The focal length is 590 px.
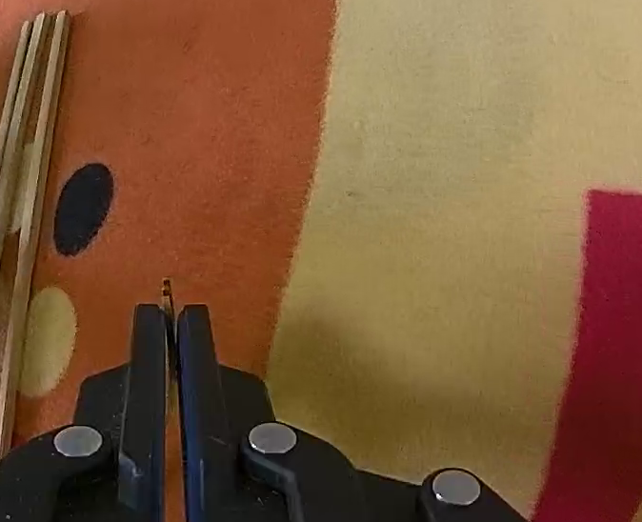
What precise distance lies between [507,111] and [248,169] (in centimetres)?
8.4

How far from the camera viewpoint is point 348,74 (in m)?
0.18

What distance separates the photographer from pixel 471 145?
165 millimetres

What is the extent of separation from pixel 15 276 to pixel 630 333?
0.677ft

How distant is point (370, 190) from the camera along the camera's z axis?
0.562 feet

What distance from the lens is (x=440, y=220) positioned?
6.39 inches

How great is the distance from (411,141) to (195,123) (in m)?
0.08

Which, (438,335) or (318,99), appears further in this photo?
(318,99)

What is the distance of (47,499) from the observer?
66 millimetres

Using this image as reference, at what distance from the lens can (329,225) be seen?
0.17m

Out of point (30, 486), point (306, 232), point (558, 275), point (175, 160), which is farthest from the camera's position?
point (175, 160)

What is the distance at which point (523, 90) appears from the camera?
16.4 cm

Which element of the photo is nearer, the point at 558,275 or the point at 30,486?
the point at 30,486

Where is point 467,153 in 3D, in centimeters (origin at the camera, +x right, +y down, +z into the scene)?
(4.3, -2.9, 16.5)

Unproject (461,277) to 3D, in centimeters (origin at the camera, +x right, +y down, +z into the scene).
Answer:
(3.8, 0.5, 15.6)

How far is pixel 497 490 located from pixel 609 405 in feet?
0.11

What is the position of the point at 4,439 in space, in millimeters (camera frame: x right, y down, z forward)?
(-106, 67, 178)

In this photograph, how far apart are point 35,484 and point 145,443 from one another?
0.061 ft

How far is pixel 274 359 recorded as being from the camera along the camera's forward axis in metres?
0.17

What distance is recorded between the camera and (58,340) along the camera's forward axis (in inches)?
7.44

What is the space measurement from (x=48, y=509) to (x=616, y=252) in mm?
142

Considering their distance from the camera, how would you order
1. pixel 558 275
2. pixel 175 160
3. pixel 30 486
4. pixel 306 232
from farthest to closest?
pixel 175 160, pixel 306 232, pixel 558 275, pixel 30 486

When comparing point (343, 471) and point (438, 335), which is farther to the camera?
point (438, 335)
